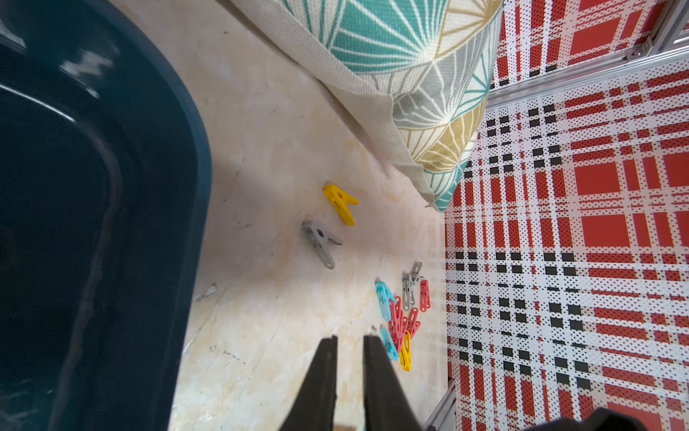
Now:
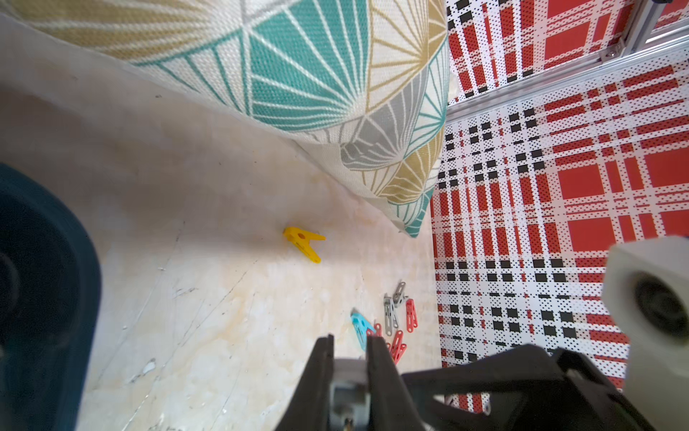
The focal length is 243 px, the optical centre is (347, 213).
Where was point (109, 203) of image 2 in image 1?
hidden
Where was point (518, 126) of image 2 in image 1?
[537, 121]
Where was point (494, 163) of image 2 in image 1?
[510, 156]
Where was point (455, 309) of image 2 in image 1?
[463, 298]
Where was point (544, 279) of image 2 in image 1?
[554, 272]
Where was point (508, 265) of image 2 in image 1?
[519, 257]
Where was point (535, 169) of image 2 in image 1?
[551, 164]
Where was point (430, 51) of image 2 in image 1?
[493, 10]
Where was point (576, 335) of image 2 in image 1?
[583, 328]
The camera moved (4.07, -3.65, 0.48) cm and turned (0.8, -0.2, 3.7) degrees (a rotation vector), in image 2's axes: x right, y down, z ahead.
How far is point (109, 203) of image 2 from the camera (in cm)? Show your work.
In image 1: hidden, so can't triangulate
Estimated depth: about 14.7 cm
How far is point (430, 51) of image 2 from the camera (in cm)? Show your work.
In image 1: (493, 10)
Lens distortion: small, but non-square pixels can throw off triangulation
Estimated depth: about 18.6 cm
